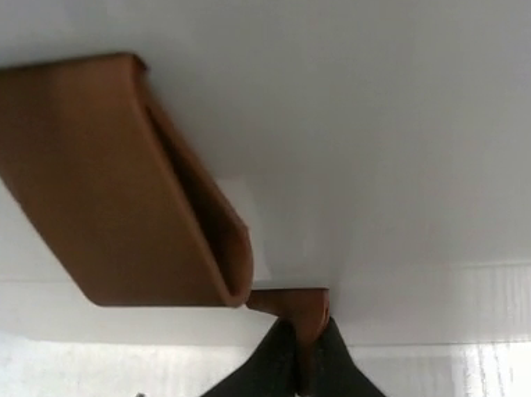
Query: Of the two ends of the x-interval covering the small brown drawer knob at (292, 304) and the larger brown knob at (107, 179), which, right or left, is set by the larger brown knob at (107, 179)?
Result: left
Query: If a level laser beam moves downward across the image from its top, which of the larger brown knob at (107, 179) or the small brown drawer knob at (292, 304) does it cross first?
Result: the larger brown knob
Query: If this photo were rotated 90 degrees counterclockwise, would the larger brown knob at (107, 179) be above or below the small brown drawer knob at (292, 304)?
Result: below
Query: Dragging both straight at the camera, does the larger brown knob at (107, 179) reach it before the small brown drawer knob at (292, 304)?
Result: yes
